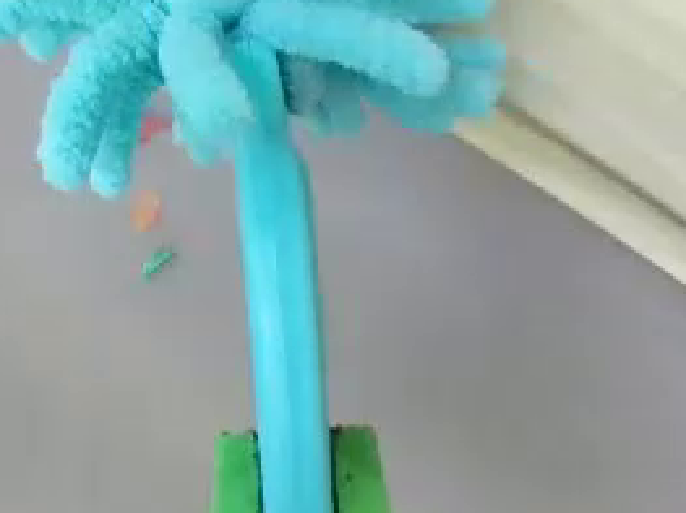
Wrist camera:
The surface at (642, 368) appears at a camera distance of 48.9 cm.
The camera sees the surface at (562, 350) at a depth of 49.5 cm.
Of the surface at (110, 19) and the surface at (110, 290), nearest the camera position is the surface at (110, 19).
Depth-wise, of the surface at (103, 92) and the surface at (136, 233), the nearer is the surface at (103, 92).
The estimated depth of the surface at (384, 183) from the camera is 50.6 cm.
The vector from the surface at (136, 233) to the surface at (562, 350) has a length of 24.4 cm.
